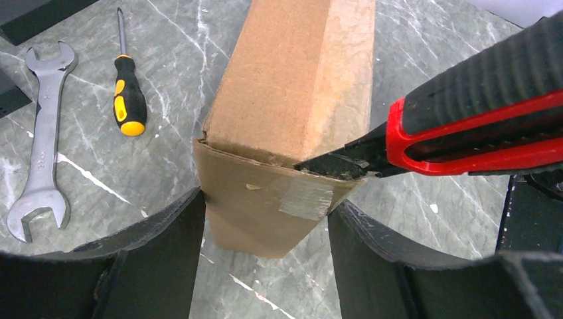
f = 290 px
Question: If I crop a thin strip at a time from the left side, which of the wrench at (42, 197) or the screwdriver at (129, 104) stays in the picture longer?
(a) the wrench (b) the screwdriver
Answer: b

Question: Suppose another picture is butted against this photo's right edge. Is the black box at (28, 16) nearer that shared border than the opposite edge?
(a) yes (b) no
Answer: b

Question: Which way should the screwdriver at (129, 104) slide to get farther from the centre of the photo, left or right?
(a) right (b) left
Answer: b

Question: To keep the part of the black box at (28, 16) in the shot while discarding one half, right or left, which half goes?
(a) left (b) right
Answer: b

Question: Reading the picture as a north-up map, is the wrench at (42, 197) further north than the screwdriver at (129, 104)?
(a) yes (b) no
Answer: b

